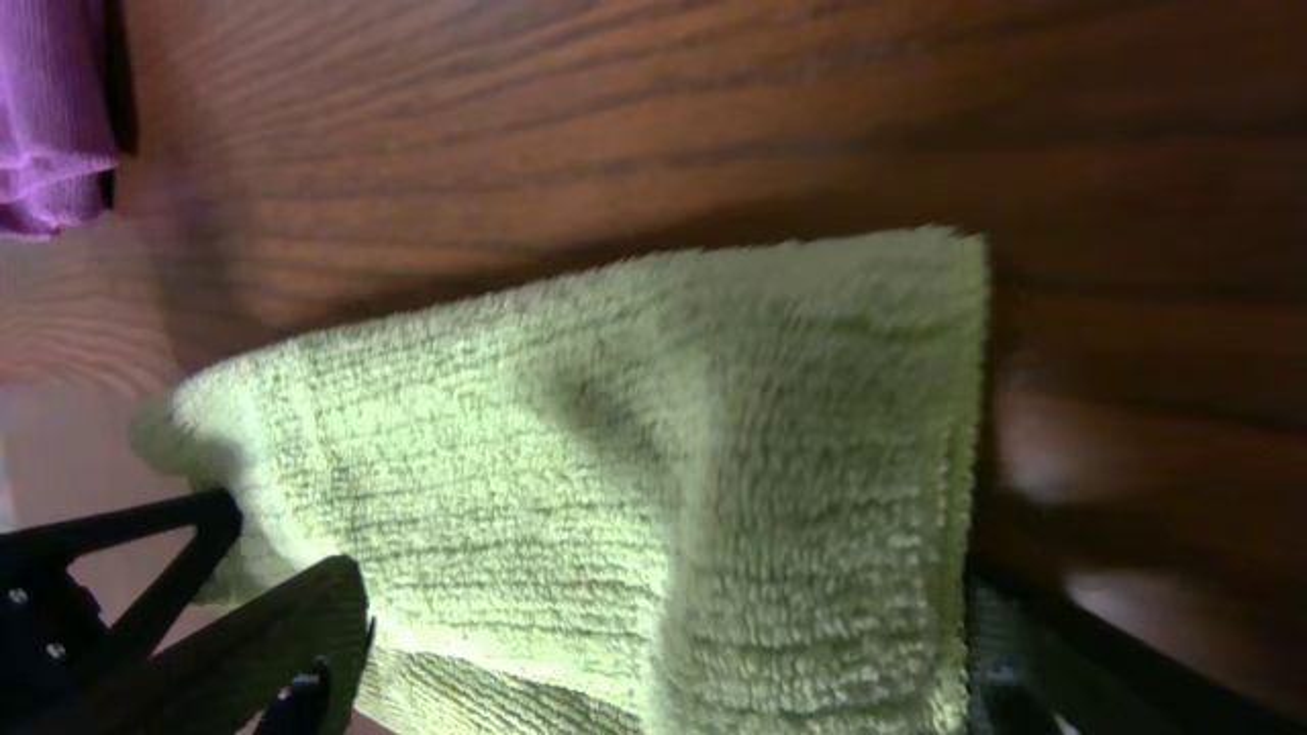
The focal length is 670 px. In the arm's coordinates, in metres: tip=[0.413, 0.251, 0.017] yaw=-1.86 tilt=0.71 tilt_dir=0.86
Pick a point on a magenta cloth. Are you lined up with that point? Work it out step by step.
Magenta cloth: pixel (56, 135)
Where the gripper would land if lowered vertically: (683, 583)
Offset right in the image ~ -0.314 m
Offset up in the image ~ 0.098 m
Image right, in the arm's axes = (cos(yaw), sin(yaw)) = (cos(-1.86), sin(-1.86)) = (-0.285, -0.958)
Image up, in the arm's axes = (-sin(yaw), cos(yaw)) = (0.958, -0.285)
Move = offset right * image right + offset up * image up = -0.314 * (-0.285, -0.958) + 0.098 * (0.958, -0.285) = (0.183, 0.273) m
Target = tip + move = (0.413, 0.251) + (0.183, 0.273) = (0.596, 0.524) m
Distance to move = sqrt(0.183**2 + 0.273**2) = 0.329 m
Lined up (within 0.02 m)? 0.329 >= 0.02, so no
